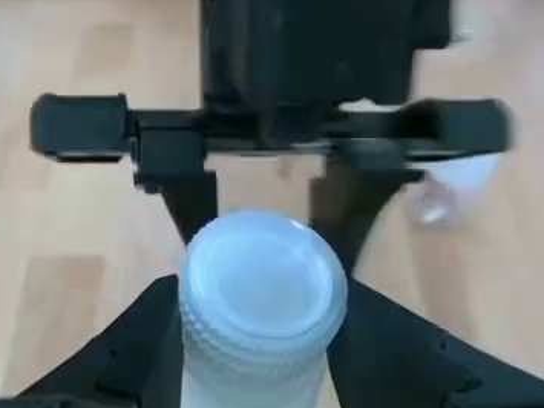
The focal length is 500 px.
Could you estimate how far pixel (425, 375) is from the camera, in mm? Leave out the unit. 67
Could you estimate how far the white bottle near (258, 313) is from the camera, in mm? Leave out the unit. 90
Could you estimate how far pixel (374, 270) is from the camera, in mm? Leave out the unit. 303
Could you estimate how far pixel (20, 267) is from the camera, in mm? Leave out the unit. 292
